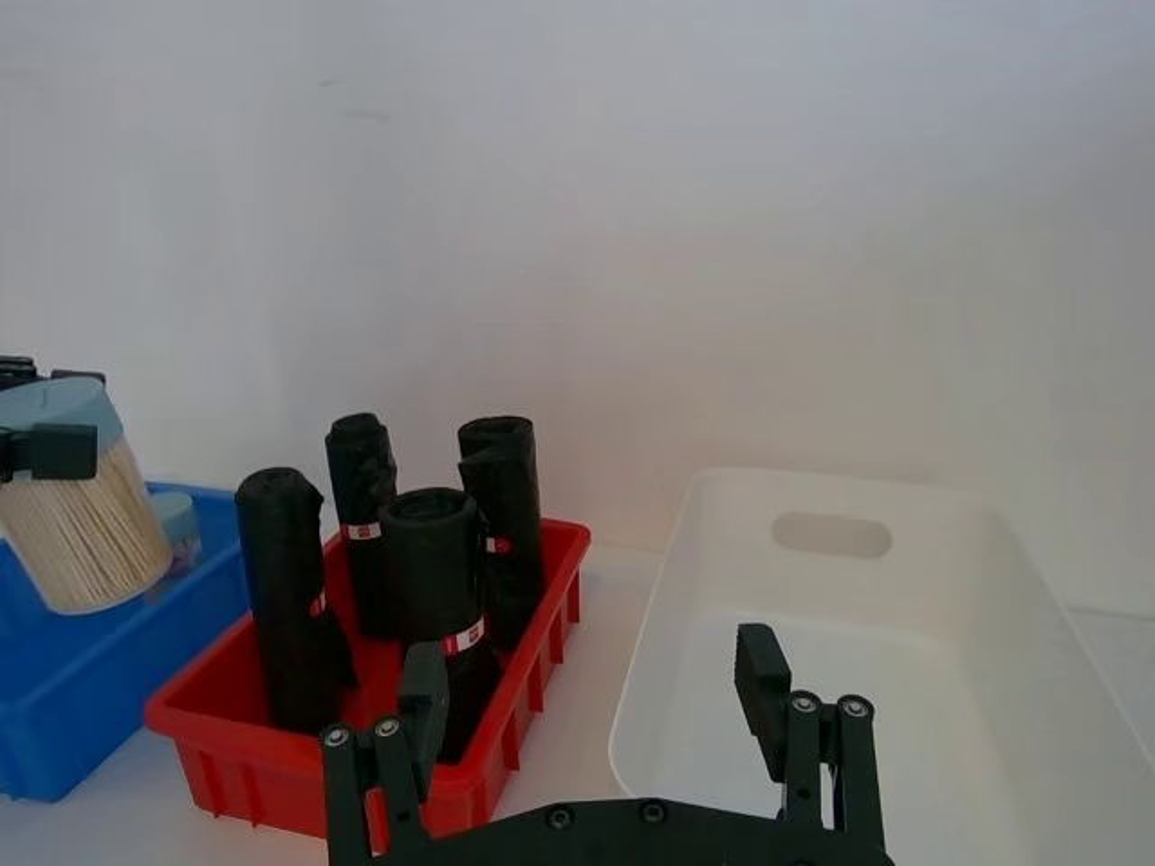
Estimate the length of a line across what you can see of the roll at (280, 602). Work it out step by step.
Physical size ≈ 3.7 cm
Edges: (252, 608), (323, 595)
Apparent size = √((323 − 252)² + (608 − 595)²) = 72 px
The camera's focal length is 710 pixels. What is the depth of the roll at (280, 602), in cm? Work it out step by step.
Distance = focal length × physical size / apparent size = 710 × 3.7 / 72 = 36.5 cm
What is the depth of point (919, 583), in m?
0.479
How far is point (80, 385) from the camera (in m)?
0.272
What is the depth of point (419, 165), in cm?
54.2
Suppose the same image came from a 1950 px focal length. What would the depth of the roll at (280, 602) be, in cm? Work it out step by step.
Distance = focal length × physical size / apparent size = 1950 × 3.7 / 72 = 100.2 cm
